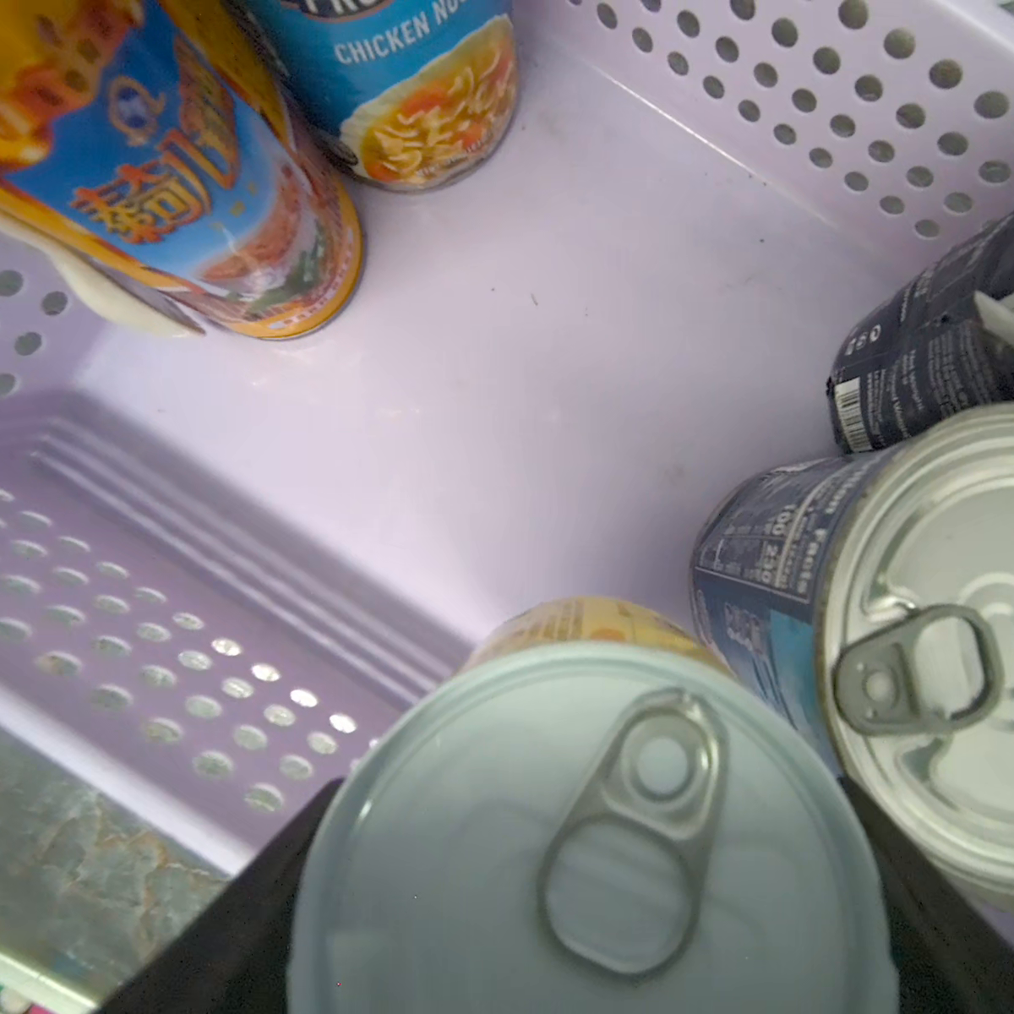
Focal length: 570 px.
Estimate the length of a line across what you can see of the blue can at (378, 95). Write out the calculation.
Actual span ≈ 7.3 cm
Opposite edges: (297, 95), (517, 95)
Span in the image = 517 - 297 = 220 px
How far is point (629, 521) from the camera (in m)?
0.208
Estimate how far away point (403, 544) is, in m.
0.206
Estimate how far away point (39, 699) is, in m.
0.129
